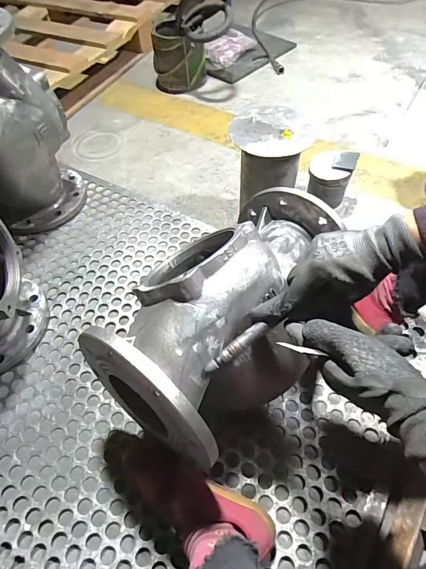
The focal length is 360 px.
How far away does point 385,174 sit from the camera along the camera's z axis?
2.871 ft

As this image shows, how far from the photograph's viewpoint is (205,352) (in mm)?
404

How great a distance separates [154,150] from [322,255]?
2.491 feet

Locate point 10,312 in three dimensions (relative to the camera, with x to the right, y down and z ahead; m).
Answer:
(-0.315, 0.044, 0.559)

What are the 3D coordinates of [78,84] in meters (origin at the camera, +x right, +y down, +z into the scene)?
(-0.437, -0.649, 1.168)

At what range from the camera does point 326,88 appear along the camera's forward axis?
3.636ft

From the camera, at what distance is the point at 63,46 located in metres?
1.176

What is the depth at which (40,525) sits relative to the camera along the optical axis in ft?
1.627

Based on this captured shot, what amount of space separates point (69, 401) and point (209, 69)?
109.7 cm

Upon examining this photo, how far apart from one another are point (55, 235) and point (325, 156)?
0.624 metres

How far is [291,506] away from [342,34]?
151.6 centimetres

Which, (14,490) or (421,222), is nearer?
(421,222)

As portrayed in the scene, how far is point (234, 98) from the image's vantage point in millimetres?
1114

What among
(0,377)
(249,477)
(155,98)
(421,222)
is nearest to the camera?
(421,222)

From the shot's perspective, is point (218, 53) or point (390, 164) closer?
point (390, 164)

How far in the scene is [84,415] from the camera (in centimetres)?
58.3

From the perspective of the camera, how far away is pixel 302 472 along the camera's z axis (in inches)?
20.51

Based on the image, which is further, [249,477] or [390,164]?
[390,164]

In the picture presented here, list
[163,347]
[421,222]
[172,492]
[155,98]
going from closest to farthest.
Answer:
[421,222] → [163,347] → [172,492] → [155,98]

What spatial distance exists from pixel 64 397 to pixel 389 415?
0.506 metres

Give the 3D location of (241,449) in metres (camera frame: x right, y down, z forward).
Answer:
(0.043, 0.250, 0.546)

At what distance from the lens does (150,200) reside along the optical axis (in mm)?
873

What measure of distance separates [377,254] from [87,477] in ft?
1.639
